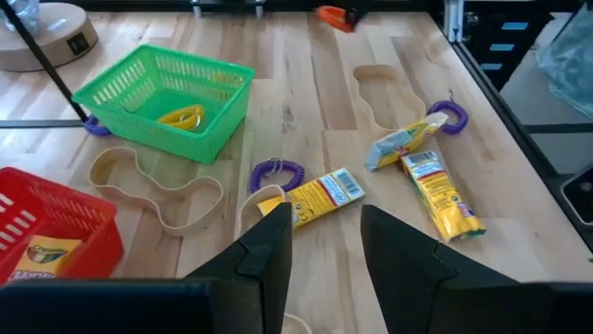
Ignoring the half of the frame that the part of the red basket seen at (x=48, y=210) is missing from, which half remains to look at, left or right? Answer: left
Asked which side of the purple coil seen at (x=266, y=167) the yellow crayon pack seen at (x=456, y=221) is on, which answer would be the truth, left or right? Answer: right
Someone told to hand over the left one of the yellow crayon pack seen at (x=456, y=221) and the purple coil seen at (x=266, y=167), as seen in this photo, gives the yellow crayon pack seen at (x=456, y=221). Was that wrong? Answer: yes
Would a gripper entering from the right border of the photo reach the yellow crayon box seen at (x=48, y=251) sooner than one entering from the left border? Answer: no
